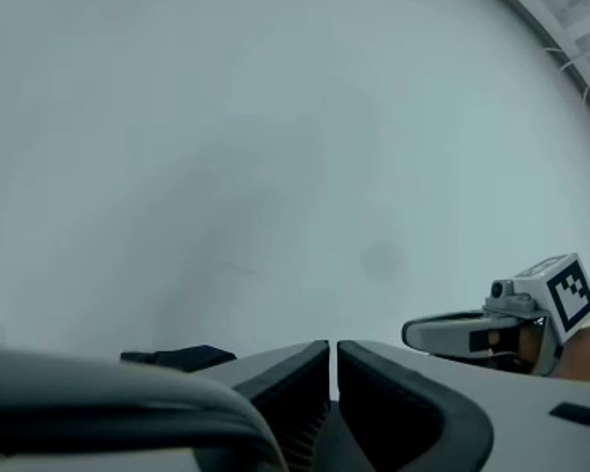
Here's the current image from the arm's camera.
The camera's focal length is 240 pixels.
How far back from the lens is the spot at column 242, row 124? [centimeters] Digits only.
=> 56.2
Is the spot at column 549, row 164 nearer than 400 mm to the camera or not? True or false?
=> false
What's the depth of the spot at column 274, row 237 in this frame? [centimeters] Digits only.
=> 58.4
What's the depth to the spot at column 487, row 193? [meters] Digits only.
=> 0.676
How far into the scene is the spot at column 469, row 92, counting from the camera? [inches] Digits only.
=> 25.9
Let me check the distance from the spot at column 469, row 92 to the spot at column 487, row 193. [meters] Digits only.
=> 0.387
